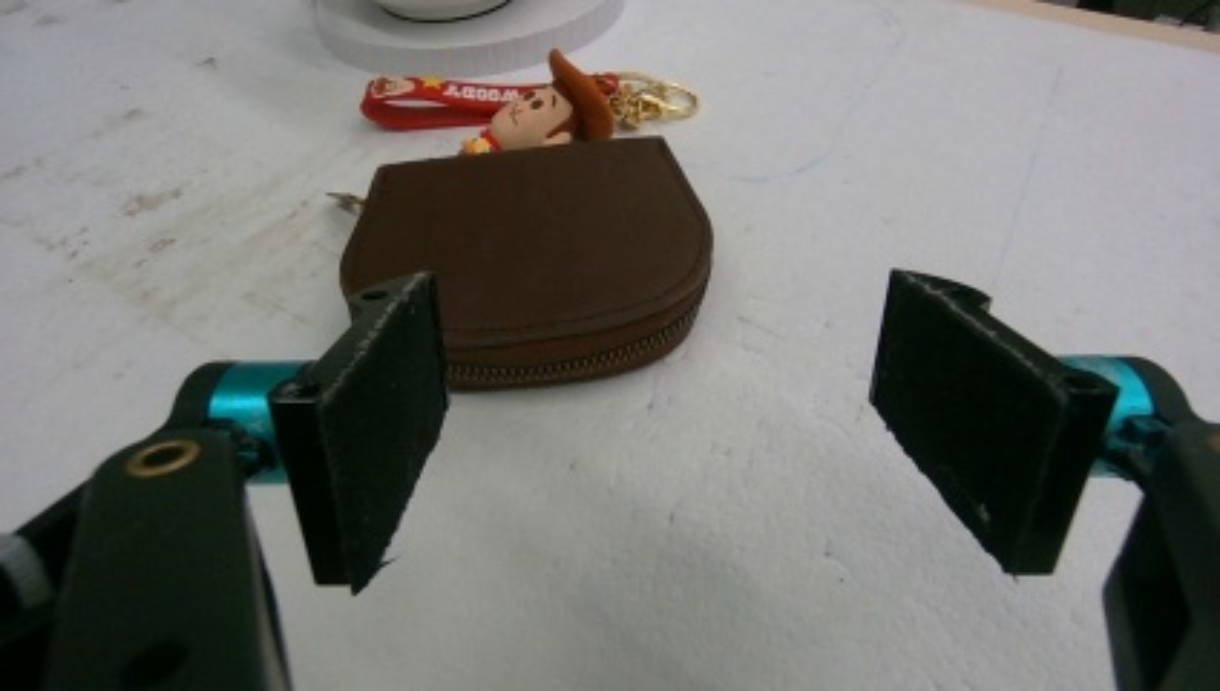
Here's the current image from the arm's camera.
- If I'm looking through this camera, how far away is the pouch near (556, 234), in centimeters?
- 17.7 cm
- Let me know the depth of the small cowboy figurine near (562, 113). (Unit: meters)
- 0.235 m
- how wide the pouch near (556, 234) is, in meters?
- 0.100 m
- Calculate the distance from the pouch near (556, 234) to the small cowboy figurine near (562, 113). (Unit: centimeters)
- 8.0 cm
